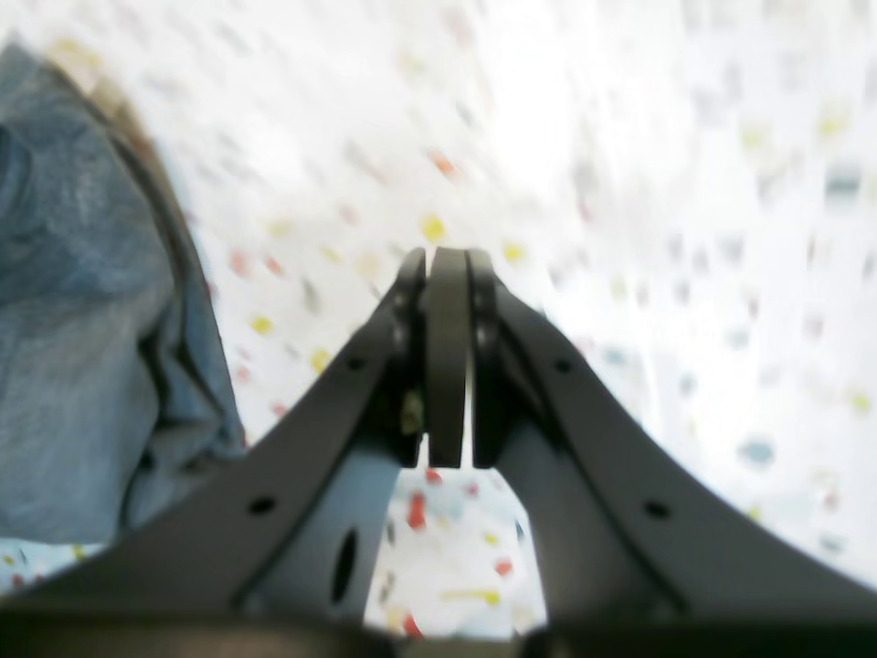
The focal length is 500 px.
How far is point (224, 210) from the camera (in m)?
0.235
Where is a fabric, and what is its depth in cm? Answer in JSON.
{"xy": [56, 355], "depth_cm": 24.5}
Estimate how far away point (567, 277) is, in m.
0.206
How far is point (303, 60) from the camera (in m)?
0.217
